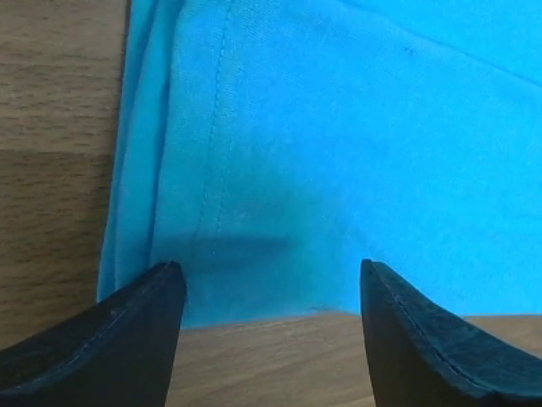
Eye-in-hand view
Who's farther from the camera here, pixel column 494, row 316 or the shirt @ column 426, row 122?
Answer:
pixel column 494, row 316
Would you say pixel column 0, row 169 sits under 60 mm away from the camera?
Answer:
no
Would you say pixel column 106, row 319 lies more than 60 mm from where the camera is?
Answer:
yes
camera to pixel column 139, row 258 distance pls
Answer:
about 146 mm
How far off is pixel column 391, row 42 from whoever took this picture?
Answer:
about 161 mm
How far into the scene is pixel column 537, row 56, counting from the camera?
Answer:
about 190 mm
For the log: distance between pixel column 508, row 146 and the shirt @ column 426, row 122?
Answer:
about 40 mm
